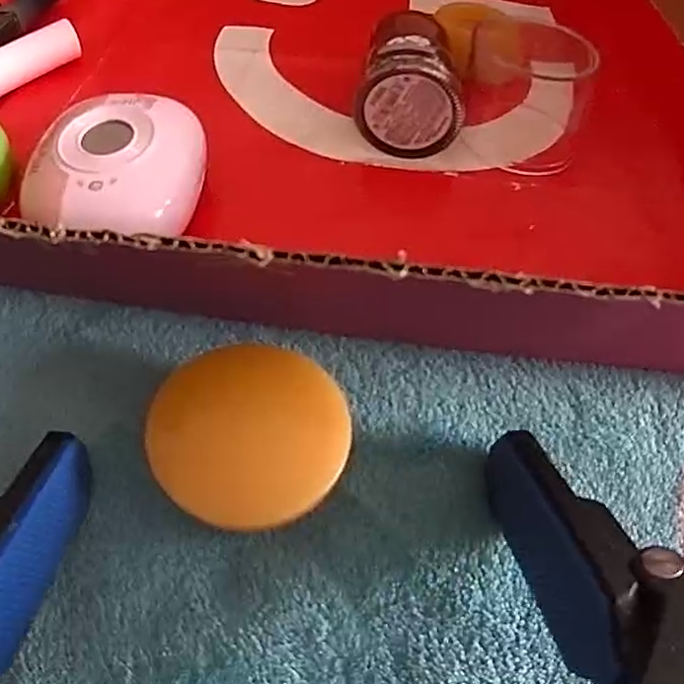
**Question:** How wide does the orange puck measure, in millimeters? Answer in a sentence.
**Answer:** I'd say 37 mm.

